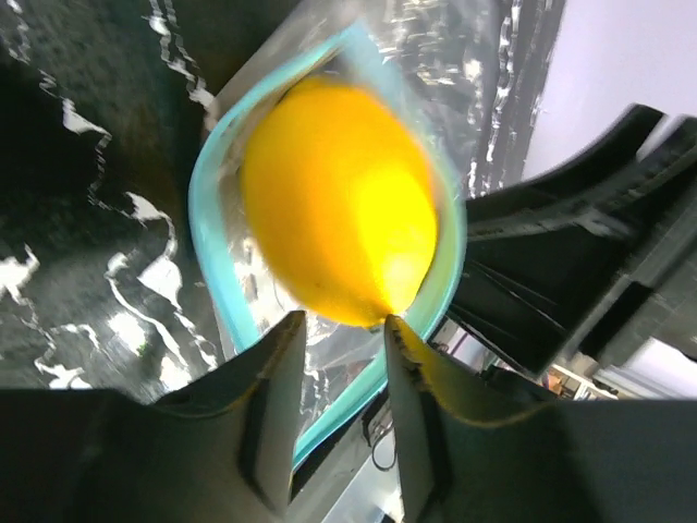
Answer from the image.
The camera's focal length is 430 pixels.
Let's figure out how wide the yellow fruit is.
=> 0.077 meters
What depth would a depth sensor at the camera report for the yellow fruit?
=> 0.130 meters
